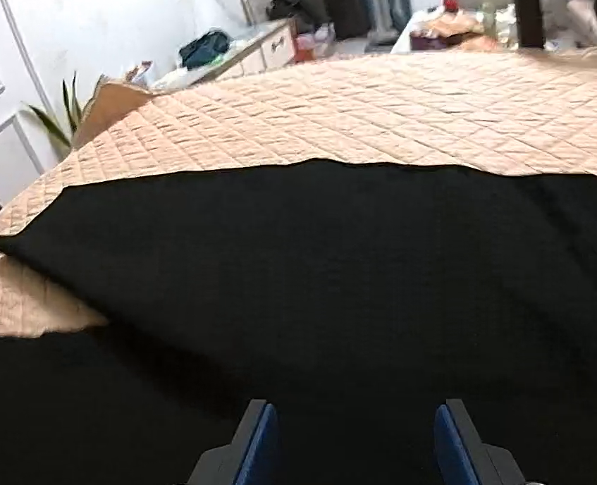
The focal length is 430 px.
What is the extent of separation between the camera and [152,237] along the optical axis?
30.6 centimetres

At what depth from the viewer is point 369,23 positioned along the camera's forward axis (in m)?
3.698

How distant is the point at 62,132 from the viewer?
5.556 ft

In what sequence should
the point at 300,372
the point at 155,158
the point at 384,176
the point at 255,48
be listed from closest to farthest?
the point at 300,372 → the point at 384,176 → the point at 155,158 → the point at 255,48

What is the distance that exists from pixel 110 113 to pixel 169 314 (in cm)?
57.0

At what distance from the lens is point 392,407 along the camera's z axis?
0.548ft

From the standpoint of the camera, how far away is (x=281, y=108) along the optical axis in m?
0.478

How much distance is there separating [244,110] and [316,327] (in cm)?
37.1

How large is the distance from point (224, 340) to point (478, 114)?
0.300 metres

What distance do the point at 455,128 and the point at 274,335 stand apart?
0.250 m

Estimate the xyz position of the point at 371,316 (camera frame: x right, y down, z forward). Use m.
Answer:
(0.034, 0.035, 0.204)

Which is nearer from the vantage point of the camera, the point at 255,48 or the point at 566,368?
the point at 566,368

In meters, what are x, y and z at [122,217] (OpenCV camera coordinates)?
(-0.148, -0.024, 0.348)

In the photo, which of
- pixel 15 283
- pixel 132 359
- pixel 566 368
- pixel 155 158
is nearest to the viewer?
pixel 566 368

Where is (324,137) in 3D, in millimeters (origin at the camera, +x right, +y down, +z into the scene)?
(22, -96, 391)

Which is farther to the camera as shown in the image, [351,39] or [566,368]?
[351,39]

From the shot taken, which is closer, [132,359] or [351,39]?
[132,359]

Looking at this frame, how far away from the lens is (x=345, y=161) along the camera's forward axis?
0.348 metres

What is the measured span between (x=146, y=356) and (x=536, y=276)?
8.19 inches

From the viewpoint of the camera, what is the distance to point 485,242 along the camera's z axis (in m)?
0.218

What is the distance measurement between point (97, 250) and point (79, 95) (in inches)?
72.71

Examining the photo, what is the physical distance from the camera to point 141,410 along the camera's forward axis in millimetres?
198

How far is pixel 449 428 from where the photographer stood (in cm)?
9.4
